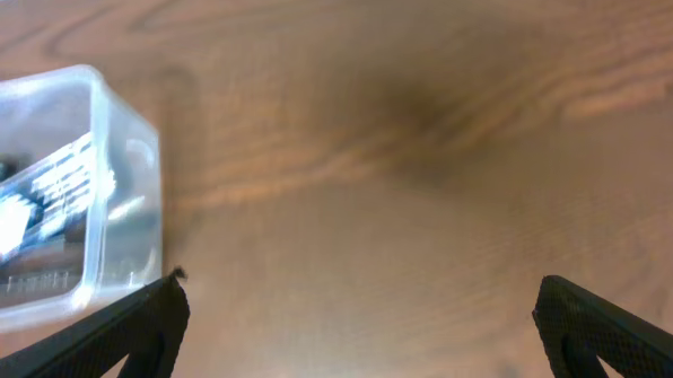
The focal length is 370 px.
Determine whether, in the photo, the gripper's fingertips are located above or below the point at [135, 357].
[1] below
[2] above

2

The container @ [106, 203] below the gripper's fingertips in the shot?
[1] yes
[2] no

2

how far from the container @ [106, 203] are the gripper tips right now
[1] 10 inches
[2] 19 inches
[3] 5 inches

1

